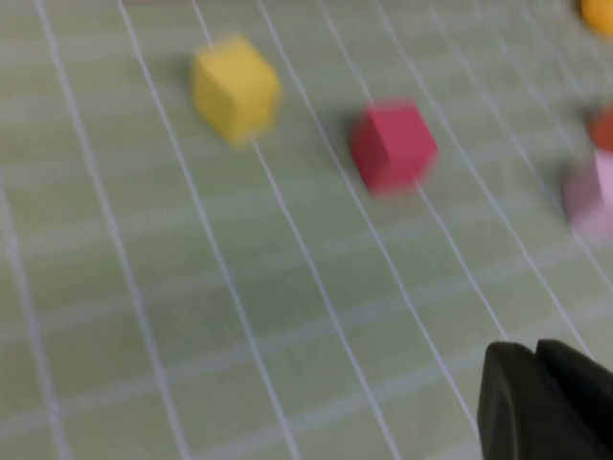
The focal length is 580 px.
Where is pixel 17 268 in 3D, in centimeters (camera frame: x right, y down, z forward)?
(-13.8, 1.5, 28.3)

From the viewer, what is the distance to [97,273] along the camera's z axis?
0.293 metres

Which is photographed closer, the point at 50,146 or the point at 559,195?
the point at 50,146

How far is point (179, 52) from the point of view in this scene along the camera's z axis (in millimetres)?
381

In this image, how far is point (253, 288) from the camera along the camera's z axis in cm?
31.1

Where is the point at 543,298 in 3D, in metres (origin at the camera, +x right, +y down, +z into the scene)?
(0.149, 0.037, 0.361)

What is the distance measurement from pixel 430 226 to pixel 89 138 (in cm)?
21.1

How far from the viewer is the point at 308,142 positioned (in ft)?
1.230

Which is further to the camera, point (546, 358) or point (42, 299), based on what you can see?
point (42, 299)

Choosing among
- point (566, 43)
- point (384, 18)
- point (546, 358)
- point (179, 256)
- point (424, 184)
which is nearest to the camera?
point (546, 358)

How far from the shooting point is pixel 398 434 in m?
0.291

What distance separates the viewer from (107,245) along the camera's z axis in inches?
11.88

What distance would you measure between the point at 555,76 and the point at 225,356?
14.59 inches

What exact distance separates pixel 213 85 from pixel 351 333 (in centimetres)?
16.2

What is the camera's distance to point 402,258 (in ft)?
1.141

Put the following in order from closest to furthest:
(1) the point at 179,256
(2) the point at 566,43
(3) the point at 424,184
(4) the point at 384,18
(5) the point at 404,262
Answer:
(1) the point at 179,256 < (5) the point at 404,262 < (3) the point at 424,184 < (4) the point at 384,18 < (2) the point at 566,43

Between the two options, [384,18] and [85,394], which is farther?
[384,18]

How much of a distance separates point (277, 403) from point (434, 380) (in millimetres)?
88

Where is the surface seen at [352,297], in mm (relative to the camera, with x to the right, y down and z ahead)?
(28, 33, 325)

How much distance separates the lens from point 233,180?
344 mm

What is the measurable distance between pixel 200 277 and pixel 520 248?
208 millimetres

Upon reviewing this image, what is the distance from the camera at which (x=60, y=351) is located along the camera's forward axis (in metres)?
0.270
